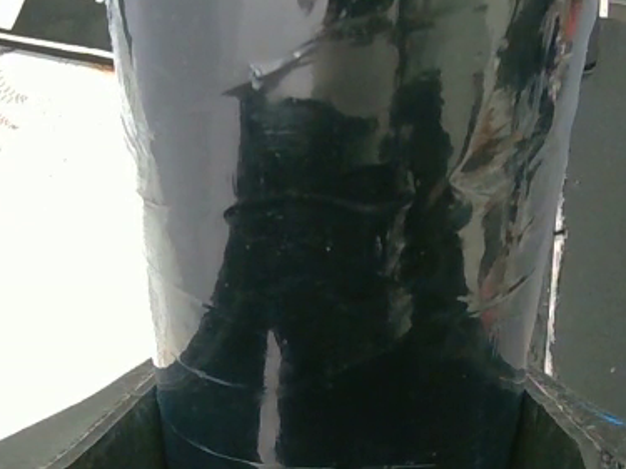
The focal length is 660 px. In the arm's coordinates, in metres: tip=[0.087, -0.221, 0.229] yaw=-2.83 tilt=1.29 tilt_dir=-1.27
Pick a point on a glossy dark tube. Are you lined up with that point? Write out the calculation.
Glossy dark tube: pixel (349, 54)
Going straight down, the gripper lands at: (343, 363)
Offset right in the image ≈ -0.001 m
Offset up in the image ≈ 0.007 m
Image right, in the arm's axes = (cos(yaw), sin(yaw)) = (cos(-2.83), sin(-2.83)) = (-0.952, -0.307)
Image up, in the arm's axes = (-sin(yaw), cos(yaw)) = (0.307, -0.952)
Move = offset right × image right + offset up × image up = -0.001 × (-0.952, -0.307) + 0.007 × (0.307, -0.952) = (0.003, -0.006) m
New position = tip + move = (0.087, -0.221) + (0.003, -0.006) = (0.090, -0.227) m
Length of the move = √(0.003² + (-0.006)²) = 0.007 m
Lined up (within 0.02 m)? 0.007 < 0.02, so yes
